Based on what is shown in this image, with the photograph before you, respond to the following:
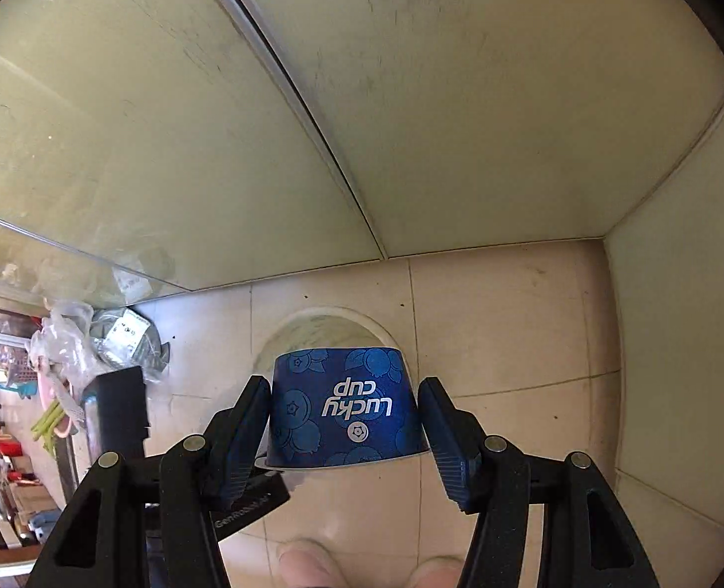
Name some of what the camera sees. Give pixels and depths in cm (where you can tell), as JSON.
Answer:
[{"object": "side panel", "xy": [673, 328]}, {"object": "upside-down blue paper cup", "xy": [345, 407], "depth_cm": 9.3}, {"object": "pink bowl", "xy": [44, 387]}]

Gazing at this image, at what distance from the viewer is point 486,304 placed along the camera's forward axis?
404 millimetres

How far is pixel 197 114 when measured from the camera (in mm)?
132

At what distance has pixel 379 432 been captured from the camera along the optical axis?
0.298 ft

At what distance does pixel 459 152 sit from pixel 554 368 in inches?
13.24

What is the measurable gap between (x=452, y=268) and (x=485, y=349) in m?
0.12

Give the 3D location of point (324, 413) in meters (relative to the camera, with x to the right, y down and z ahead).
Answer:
(-0.012, 0.038, 0.092)

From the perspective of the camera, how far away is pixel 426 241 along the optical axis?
0.35m

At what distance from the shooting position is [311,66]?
0.12 m

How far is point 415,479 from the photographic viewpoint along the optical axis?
0.40 m

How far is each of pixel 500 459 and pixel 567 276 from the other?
1.373 ft

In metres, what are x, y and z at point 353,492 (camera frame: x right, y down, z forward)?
(-0.008, 0.314, 0.411)

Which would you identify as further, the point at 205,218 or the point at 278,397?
the point at 205,218

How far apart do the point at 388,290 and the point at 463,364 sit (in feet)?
0.49

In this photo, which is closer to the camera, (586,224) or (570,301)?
(586,224)

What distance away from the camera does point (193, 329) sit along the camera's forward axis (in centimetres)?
51.8

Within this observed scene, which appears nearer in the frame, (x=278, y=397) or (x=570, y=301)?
(x=278, y=397)

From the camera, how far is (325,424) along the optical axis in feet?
0.30
